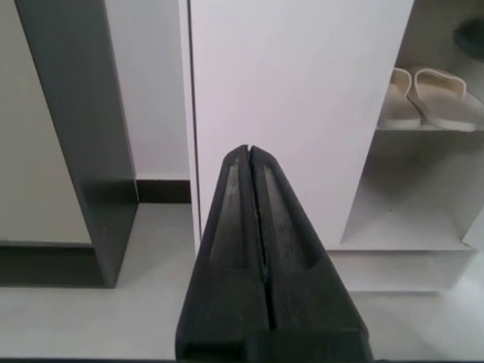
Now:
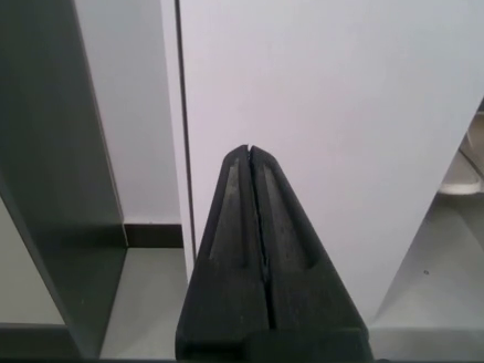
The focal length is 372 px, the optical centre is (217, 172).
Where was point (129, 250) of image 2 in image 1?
[140, 205]
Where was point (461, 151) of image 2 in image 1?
[408, 98]
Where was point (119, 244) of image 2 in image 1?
[131, 199]
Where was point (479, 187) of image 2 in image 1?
[418, 123]
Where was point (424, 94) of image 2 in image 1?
[361, 37]
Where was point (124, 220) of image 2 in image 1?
[136, 176]
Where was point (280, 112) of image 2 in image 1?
[260, 51]
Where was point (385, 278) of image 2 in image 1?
[348, 197]
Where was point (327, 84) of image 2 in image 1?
[292, 29]
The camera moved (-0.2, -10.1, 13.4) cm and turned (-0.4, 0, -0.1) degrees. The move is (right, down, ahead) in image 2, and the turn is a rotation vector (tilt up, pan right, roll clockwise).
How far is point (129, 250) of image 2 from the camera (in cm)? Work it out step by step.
Same point in image 1: (140, 205)
Lens distortion: small
Corrected for the turn = (140, 205) rotated by (0.4, 0, 0.1) degrees = (140, 202)
Shift in y = 202 - 250 = -48 px
Pixels from centre = 202 - 172 = 30 px
Depth = (focal length * move down - pixels from centre * move ahead) / shift = (372 * (-10.1) - 30 * 13.4) / (-48) = (-3757.2 - 402) / (-48) = -4159.2 / (-48) = 86.6 cm
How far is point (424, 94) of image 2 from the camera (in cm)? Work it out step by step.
Same point in image 1: (361, 37)
Lens distortion: small
Corrected for the turn = (361, 37) rotated by (0.4, 0, 0.1) degrees = (362, 34)
Shift in x = 362 - 424 = -62 px
Pixels from centre = 362 - 217 = 145 px
Depth = (focal length * move right - pixels from centre * move ahead) / shift = (372 * (-0.2) - 145 * 13.4) / (-62) = (-74.4 - 1943) / (-62) = -2017.4 / (-62) = 32.5 cm
